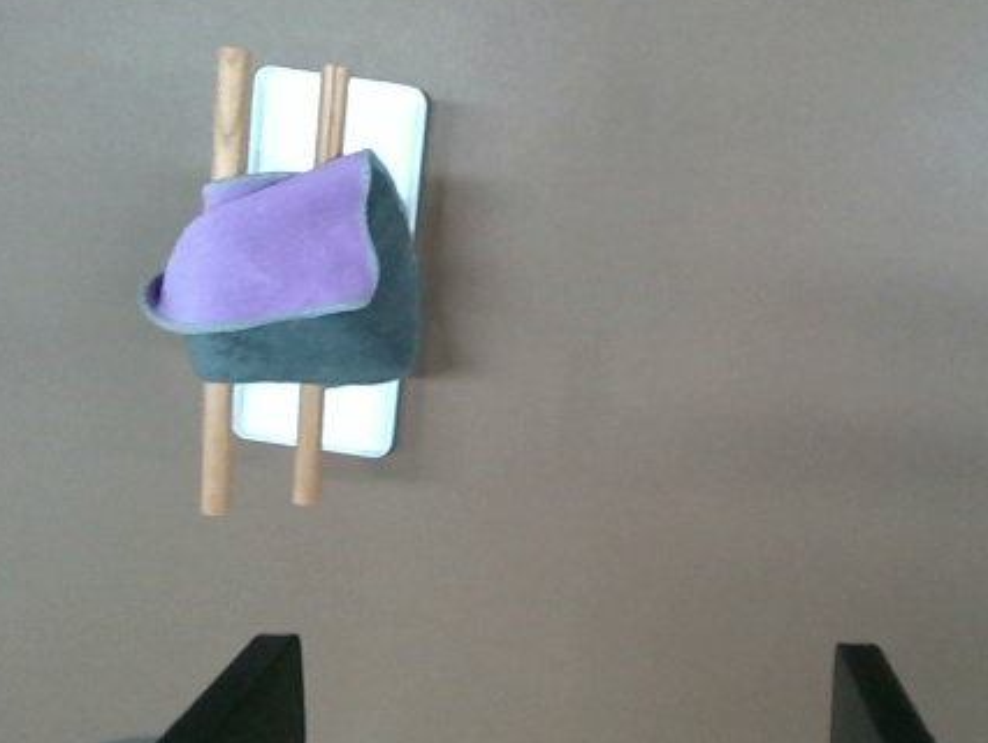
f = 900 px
(1) Gripper frame: the towel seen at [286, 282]'s up/down offset from the tool axis in centimeters?
Solution: up 7.1 cm
(2) how far left or right do the fingers have to go to be in line with the towel
Answer in centimeters.
Solution: left 15.4 cm
(3) how far away is the towel from the camera in this shot
Answer in centimeters.
Solution: 43.2 cm
